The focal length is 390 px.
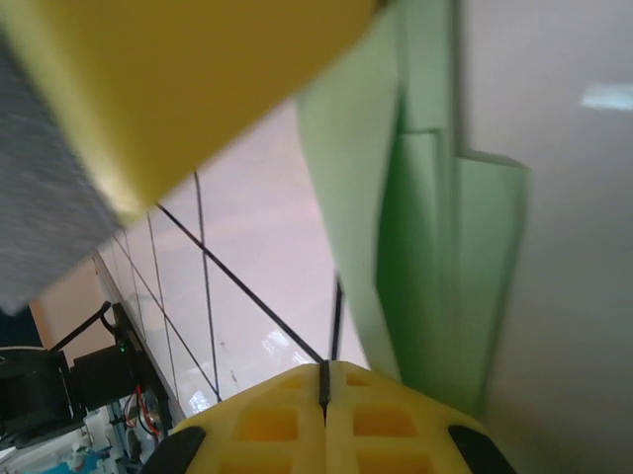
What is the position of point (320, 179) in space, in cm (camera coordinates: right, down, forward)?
(0.1, -1.6, 10.2)

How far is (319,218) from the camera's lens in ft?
0.352

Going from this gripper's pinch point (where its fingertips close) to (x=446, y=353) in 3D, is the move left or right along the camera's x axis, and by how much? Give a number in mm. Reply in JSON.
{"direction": "right", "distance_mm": 25}

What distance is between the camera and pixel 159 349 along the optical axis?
362mm

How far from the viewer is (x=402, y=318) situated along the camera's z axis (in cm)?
8.9

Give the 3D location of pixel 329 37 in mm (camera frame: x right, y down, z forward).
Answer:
(2, -23, 44)

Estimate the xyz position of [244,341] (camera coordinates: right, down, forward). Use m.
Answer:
(-0.032, 0.045, 0.176)

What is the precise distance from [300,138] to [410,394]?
0.069 meters

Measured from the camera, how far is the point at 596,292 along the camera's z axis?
0.056 meters

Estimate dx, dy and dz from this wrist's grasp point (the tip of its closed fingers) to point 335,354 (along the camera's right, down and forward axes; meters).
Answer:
(0.004, -0.001, 0.024)

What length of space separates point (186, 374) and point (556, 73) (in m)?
0.303

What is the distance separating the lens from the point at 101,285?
2.284ft

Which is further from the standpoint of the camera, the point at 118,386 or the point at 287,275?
the point at 118,386

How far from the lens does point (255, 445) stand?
5.9 centimetres

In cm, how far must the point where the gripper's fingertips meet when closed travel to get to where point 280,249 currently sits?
5.0

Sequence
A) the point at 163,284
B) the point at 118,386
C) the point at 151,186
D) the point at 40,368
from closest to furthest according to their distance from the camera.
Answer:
the point at 151,186 < the point at 163,284 < the point at 40,368 < the point at 118,386

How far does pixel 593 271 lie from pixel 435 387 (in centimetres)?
4.3

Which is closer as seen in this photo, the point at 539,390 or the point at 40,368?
the point at 539,390

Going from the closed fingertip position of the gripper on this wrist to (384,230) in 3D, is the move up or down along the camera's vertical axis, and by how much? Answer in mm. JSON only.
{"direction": "up", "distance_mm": 37}

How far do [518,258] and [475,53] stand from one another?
3.4 centimetres

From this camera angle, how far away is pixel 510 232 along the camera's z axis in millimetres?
65

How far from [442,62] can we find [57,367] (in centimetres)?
48.8

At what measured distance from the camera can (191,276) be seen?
221 millimetres

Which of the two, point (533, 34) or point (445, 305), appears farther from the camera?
point (445, 305)

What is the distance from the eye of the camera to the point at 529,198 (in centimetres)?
6.1

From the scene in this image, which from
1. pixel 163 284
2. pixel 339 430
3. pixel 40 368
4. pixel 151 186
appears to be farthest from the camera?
pixel 40 368

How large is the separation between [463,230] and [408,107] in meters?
0.026
